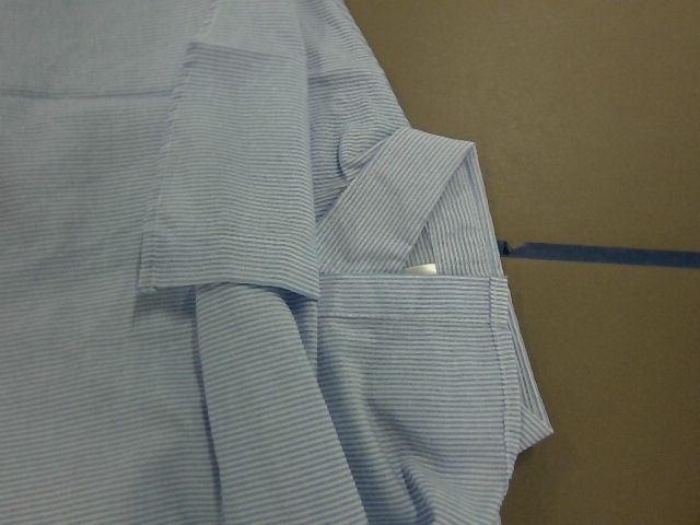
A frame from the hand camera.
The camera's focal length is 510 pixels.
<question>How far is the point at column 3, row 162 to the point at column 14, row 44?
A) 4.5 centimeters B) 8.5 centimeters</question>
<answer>B) 8.5 centimeters</answer>
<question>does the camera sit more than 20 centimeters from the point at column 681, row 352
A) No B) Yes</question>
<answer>B) Yes</answer>
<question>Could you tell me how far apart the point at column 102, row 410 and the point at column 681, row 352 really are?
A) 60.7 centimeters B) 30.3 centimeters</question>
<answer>B) 30.3 centimeters</answer>
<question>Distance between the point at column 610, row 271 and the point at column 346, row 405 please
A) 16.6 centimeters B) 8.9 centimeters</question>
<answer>A) 16.6 centimeters</answer>
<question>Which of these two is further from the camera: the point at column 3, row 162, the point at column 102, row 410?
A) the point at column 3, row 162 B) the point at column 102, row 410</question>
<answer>A) the point at column 3, row 162</answer>
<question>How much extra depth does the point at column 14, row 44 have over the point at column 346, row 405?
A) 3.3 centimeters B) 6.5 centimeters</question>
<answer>B) 6.5 centimeters</answer>
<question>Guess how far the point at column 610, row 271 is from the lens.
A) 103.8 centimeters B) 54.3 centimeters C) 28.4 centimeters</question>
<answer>C) 28.4 centimeters</answer>
